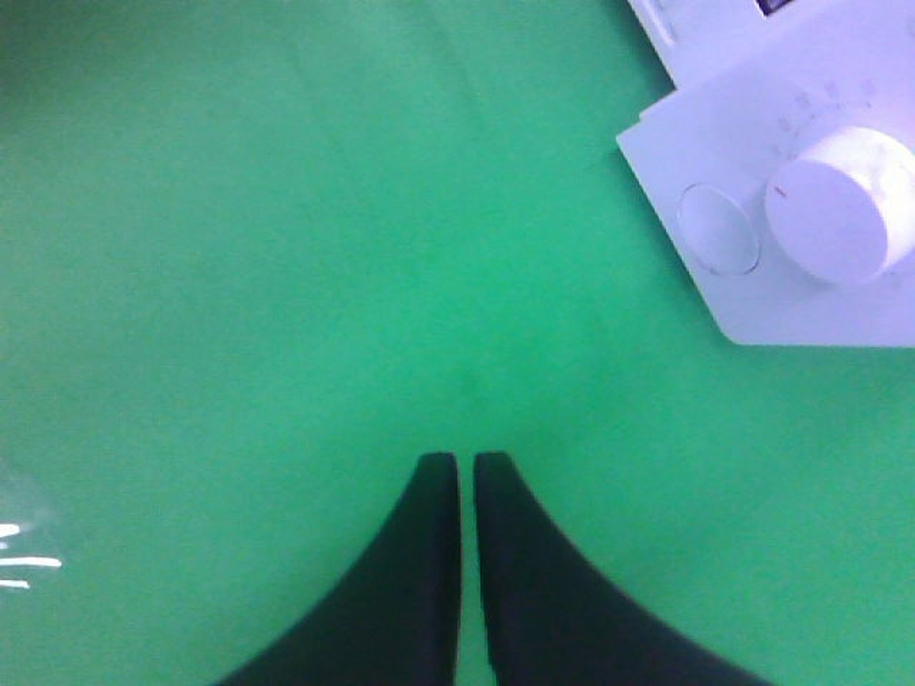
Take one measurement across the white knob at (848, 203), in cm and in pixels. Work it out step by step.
True size: about 3.5 cm
Edge pixels: (811, 147), (890, 266)
Size in pixels = sqrt((890 - 811)^2 + (266 - 147)^2) = 143 px
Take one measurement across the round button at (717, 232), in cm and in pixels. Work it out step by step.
True size: about 3.3 cm
Edge pixels: (682, 197), (753, 268)
Size in pixels = sqrt((753 - 682)^2 + (268 - 197)^2) = 100 px
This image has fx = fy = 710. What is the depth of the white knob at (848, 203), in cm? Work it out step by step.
Depth = focal length * true size / size in pixels = 710 * 3.5 / 143 = 17.4 cm
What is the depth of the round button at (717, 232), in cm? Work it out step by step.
Depth = focal length * true size / size in pixels = 710 * 3.3 / 100 = 23.4 cm
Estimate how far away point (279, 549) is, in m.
0.24
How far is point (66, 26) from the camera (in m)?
0.22
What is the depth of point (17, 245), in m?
0.22
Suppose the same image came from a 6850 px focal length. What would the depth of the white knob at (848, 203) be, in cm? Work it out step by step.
Depth = focal length * true size / size in pixels = 6850 * 3.5 / 143 = 167.7 cm
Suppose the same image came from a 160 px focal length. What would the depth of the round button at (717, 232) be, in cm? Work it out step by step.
Depth = focal length * true size / size in pixels = 160 * 3.3 / 100 = 5.3 cm
